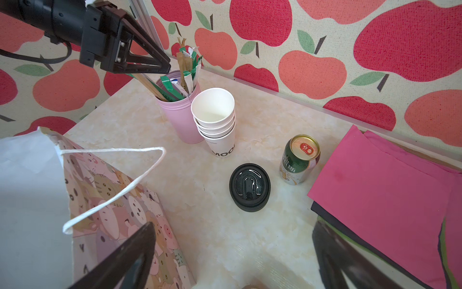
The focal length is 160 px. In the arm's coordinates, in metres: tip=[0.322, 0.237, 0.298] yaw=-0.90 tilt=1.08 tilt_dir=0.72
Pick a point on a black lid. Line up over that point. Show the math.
Black lid: at (249, 181)
Going straight down, the gripper lands at: (244, 249)
Error right in the image ≈ 0.017 m
Error up in the image ≈ 0.110 m
Image right, in the arm's axes = (cos(yaw), sin(yaw)) = (cos(-0.90), sin(-0.90)) = (0.622, -0.783)
Image up, in the arm's axes = (-sin(yaw), cos(yaw)) = (0.783, 0.622)
Move = error right · image right + error up · image up = 0.017 · (0.622, -0.783) + 0.110 · (0.783, 0.622) = (0.097, 0.055) m
Target = tip + move = (0.322, 0.237) + (0.097, 0.055) = (0.419, 0.292) m
Distance to move = √(0.097² + 0.055²) = 0.112 m
Lined up to begin with (within 0.02 m)? 0.112 ≥ 0.02, so no
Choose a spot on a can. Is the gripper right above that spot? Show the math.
Can: at (302, 151)
Going straight down, the gripper lands at: (244, 249)
Error right in the image ≈ 0.119 m
Error up in the image ≈ 0.140 m
Image right, in the arm's axes = (cos(yaw), sin(yaw)) = (cos(-0.90), sin(-0.90)) = (0.622, -0.783)
Image up, in the arm's axes = (-sin(yaw), cos(yaw)) = (0.783, 0.622)
Move = error right · image right + error up · image up = 0.119 · (0.622, -0.783) + 0.140 · (0.783, 0.622) = (0.184, -0.006) m
Target = tip + move = (0.322, 0.237) + (0.184, -0.006) = (0.506, 0.231) m
Distance to move = √(0.184² + (-0.006)²) = 0.184 m
Lined up (within 0.02 m)? 0.184 ≥ 0.02, so no
